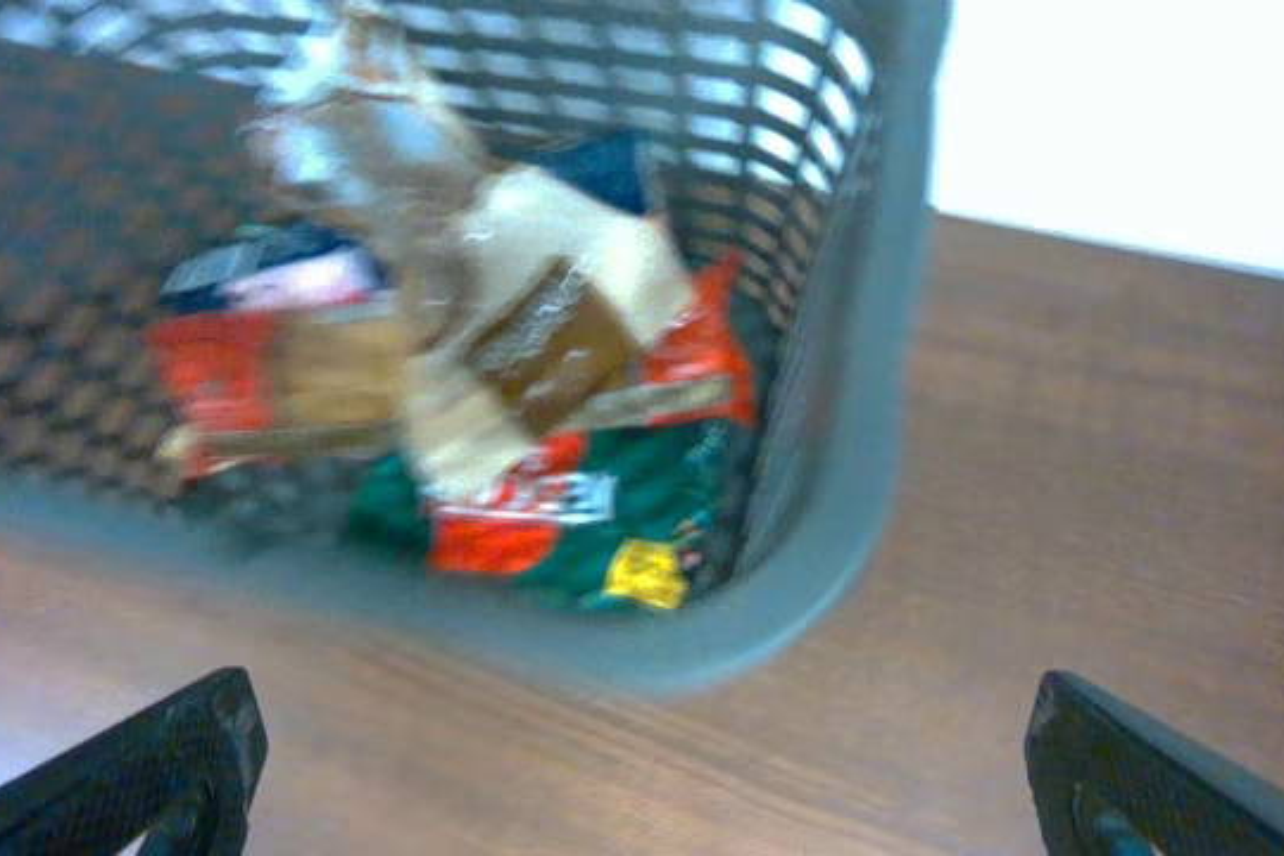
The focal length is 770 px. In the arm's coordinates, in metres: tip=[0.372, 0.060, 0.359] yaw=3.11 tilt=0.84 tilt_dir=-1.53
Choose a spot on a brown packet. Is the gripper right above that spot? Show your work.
Brown packet: pixel (536, 334)
Going straight down, the gripper lands at: (699, 751)
Gap right in the picture ≈ -0.082 m
Gap up in the picture ≈ 0.203 m
Picture right, in the arm's axes = (cos(yaw), sin(yaw)) = (cos(3.11), sin(3.11)) = (-1.000, 0.032)
Picture up, in the arm's axes = (-sin(yaw), cos(yaw)) = (-0.032, -1.000)
Move = gap right × picture right + gap up × picture up = -0.082 × (-1.000, 0.032) + 0.203 × (-0.032, -1.000) = (0.076, -0.206) m
Target = tip + move = (0.372, 0.060) + (0.076, -0.206) = (0.448, -0.146) m
Distance to move = √(0.076² + (-0.206)²) = 0.220 m
Lined up (within 0.02 m)? 0.220 ≥ 0.02, so no
